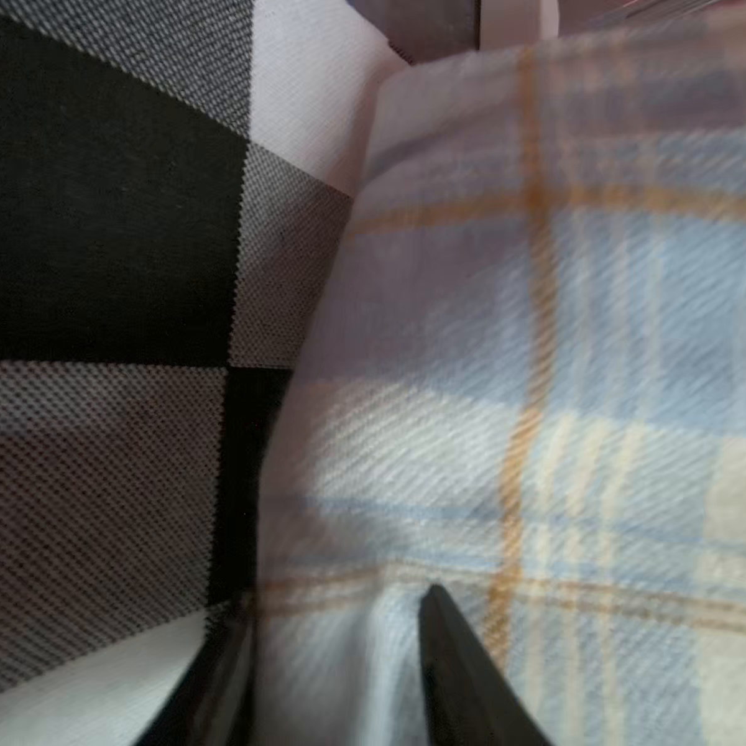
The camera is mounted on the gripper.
left/right + up/down from the tool axis to the cloth at <612, 413>
6.0 centimetres right, then 3.8 centimetres up.

How much more must the gripper move forward for its fingers to be level with the cloth at <612, 413>?
Approximately 1.6 centimetres.

